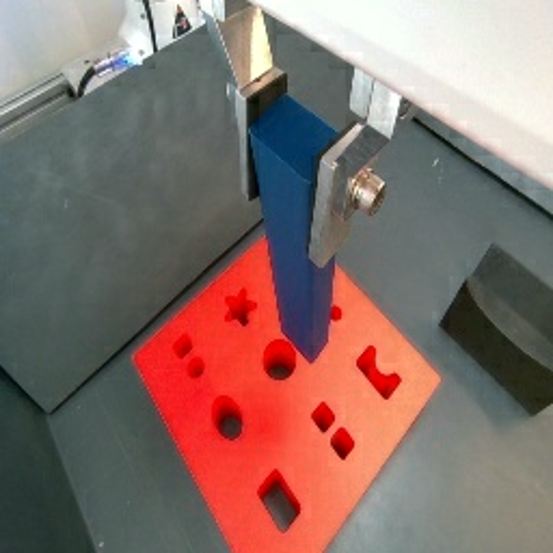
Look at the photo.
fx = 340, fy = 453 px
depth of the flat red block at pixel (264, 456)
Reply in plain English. Roughly 31.1 centimetres from the viewpoint.
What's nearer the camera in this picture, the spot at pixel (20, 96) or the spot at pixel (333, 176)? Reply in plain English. the spot at pixel (333, 176)
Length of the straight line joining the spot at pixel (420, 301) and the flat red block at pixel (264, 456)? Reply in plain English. Roughly 25.3 centimetres.
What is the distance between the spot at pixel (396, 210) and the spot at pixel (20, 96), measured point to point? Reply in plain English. About 73.2 centimetres.
